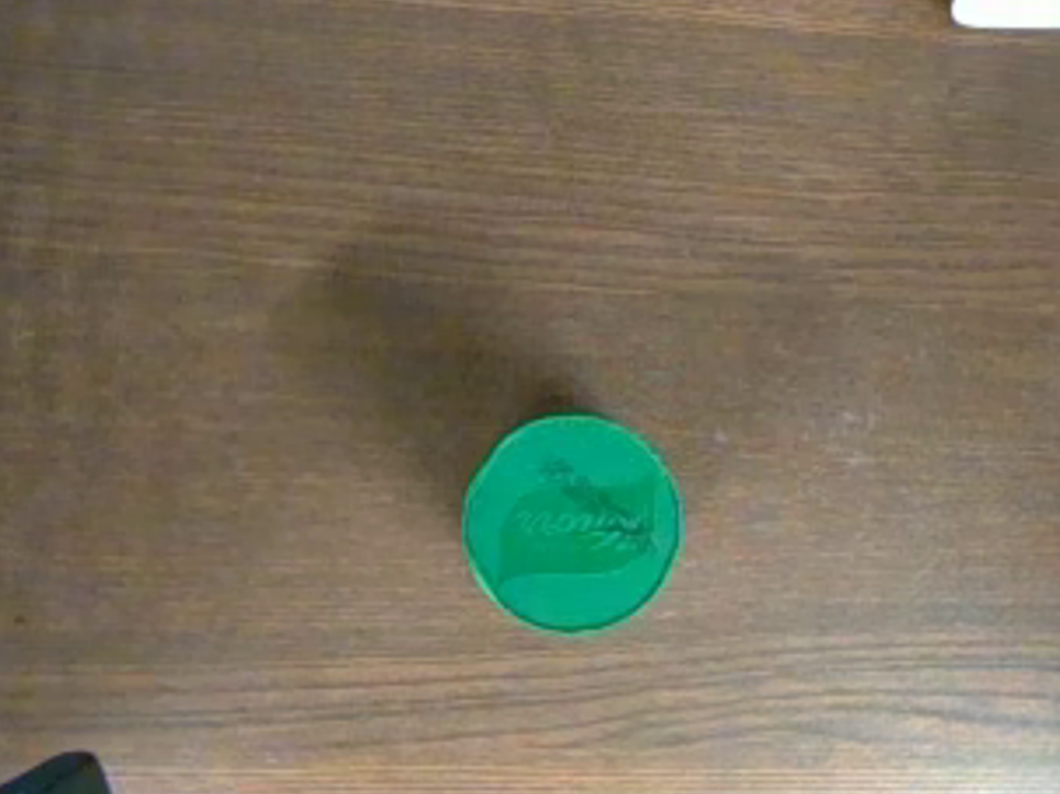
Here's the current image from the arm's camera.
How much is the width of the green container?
6.4 centimeters
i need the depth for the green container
Maybe 34.0 centimeters.
